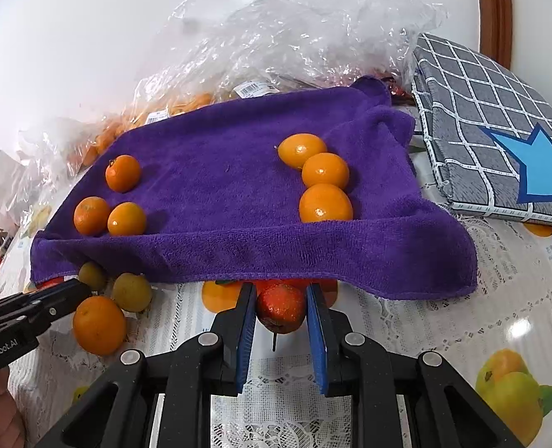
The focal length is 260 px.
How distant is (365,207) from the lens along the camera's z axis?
0.515 ft

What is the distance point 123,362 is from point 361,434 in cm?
6.9

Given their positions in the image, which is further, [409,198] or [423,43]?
[423,43]

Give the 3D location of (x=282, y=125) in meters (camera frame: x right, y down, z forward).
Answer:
(0.007, -0.109, 0.270)

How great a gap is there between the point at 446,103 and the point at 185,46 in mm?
386

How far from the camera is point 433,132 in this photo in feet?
0.635

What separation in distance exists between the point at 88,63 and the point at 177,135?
0.325 m

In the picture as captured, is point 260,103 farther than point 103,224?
Yes

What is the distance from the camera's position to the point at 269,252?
5.25 inches

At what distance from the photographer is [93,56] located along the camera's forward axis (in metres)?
0.324

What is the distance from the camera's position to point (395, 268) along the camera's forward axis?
0.113 m

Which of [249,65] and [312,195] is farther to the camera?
[249,65]

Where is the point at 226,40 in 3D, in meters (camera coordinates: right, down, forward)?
(-0.078, -0.285, 0.321)

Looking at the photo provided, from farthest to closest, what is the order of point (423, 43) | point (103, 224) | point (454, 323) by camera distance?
point (423, 43), point (103, 224), point (454, 323)

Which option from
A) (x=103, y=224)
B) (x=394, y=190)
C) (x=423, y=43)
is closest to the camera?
(x=394, y=190)

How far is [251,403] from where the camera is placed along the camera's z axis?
0.334ft

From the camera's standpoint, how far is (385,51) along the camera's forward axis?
0.232 m

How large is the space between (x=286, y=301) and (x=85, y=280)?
156mm

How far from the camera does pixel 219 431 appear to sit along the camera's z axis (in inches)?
3.65

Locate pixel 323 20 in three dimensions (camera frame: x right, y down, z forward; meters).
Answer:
(0.058, -0.255, 0.244)

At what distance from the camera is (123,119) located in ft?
1.241

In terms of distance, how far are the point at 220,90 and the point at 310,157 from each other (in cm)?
22.7

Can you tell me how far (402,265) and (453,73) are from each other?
0.280 metres
